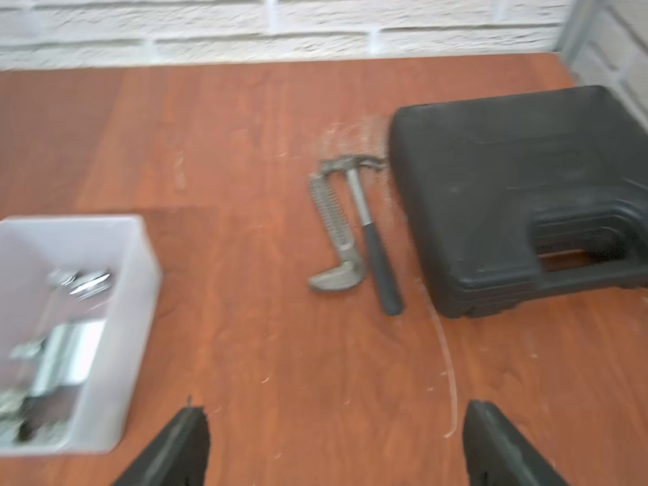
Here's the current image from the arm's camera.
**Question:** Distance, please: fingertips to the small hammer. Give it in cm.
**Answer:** 32.9 cm

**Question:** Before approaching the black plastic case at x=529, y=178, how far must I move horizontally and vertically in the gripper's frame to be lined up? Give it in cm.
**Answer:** right 16.4 cm, down 3.7 cm

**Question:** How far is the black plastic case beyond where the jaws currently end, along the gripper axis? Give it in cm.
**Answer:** 25.0 cm

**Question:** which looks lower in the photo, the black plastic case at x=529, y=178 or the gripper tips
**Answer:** the gripper tips

